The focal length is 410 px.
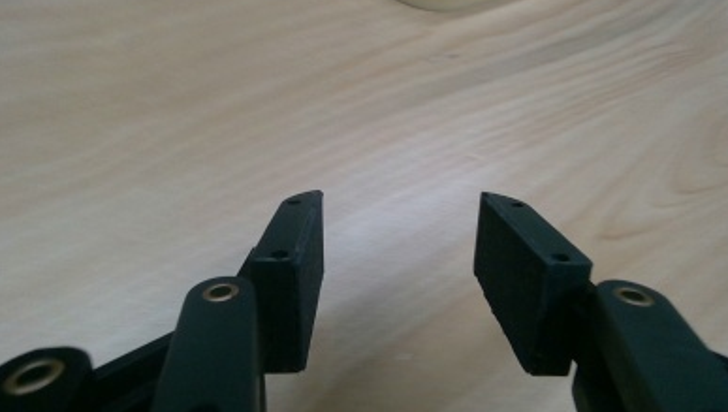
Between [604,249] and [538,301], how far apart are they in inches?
3.74

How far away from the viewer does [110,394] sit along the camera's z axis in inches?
2.38

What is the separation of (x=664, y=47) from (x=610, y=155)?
107mm

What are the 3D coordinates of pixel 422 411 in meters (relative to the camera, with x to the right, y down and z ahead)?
(0.016, 0.058, 0.115)

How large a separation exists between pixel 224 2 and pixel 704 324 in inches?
9.88

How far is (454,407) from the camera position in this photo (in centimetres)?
11.6

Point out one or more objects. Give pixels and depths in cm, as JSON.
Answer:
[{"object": "table", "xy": [151, 117], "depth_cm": 16.5}]

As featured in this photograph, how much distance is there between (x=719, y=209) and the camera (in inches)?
6.54

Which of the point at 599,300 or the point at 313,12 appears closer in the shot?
the point at 599,300

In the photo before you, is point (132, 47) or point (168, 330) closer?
point (168, 330)

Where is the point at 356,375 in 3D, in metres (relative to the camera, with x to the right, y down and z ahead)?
(-0.002, 0.049, 0.118)

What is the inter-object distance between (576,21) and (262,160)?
0.664 ft

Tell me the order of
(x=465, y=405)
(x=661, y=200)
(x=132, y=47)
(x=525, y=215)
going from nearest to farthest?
1. (x=525, y=215)
2. (x=465, y=405)
3. (x=661, y=200)
4. (x=132, y=47)

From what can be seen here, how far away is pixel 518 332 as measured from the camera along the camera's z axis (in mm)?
82

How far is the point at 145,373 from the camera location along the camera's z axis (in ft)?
0.209

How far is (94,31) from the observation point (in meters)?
0.192

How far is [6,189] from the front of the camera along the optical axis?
0.460 ft

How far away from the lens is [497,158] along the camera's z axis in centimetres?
17.0
